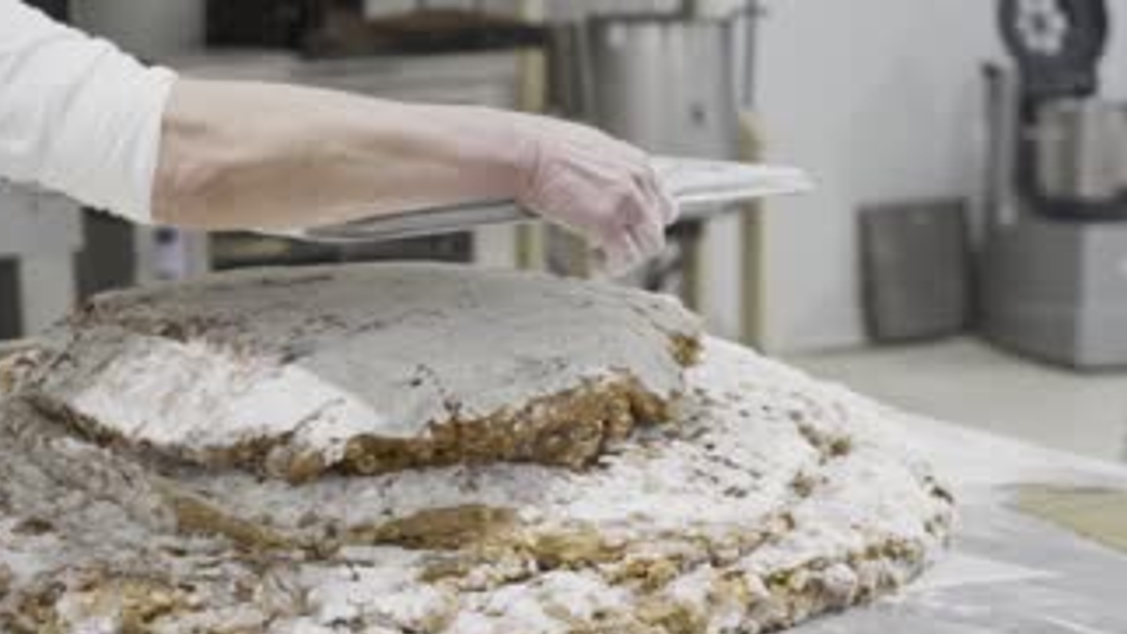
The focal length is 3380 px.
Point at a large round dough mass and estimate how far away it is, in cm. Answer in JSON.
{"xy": [411, 530], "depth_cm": 240.1}
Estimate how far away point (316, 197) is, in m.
2.349
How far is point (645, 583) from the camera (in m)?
2.362
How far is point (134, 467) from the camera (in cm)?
248.3
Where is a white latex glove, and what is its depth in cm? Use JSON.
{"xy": [596, 190], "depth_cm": 242.9}
